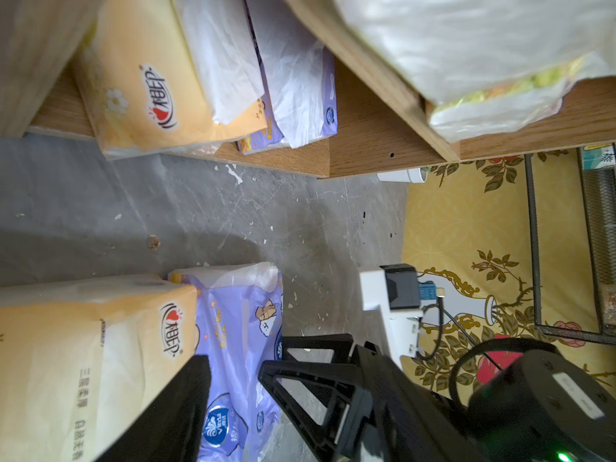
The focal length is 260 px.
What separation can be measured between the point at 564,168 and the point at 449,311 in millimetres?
429

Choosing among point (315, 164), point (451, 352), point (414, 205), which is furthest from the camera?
point (414, 205)

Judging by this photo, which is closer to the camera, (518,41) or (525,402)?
(518,41)

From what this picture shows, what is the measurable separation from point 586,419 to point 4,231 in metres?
0.319

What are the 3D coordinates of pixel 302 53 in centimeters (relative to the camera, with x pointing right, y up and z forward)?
(-0.4, 11.4, 17.4)

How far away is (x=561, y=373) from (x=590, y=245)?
49.8 cm

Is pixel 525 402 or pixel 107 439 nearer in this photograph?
pixel 107 439

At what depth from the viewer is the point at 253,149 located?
0.206 m

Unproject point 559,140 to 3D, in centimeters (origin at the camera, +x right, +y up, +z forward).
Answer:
(21.2, 7.3, 23.7)

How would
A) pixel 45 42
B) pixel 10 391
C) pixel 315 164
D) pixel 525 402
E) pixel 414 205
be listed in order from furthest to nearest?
pixel 414 205 > pixel 315 164 > pixel 525 402 > pixel 10 391 > pixel 45 42

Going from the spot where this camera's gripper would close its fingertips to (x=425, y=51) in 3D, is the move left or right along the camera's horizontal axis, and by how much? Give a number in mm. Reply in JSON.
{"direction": "right", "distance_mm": 38}

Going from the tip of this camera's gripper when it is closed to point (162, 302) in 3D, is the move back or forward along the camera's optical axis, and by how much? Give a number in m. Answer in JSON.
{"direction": "forward", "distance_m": 0.044}

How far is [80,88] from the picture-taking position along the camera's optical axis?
12.3cm

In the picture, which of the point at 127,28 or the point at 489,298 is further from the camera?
the point at 489,298

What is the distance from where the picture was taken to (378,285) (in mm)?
210

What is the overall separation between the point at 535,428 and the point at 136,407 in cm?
21.7

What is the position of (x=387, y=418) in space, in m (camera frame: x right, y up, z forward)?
(0.024, -0.055, 0.085)

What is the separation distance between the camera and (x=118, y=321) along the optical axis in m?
0.121

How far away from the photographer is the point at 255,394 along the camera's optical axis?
201 millimetres

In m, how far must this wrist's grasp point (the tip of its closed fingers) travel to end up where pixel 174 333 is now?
0.084

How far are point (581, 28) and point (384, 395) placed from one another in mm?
103

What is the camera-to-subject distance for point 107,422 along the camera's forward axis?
0.384 feet

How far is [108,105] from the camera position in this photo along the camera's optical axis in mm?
108

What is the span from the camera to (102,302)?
0.393 feet

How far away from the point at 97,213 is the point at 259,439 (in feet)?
0.665

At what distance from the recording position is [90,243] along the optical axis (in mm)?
150

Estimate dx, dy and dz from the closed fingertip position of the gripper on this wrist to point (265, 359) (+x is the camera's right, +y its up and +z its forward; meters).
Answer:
(-0.027, -0.050, 0.114)
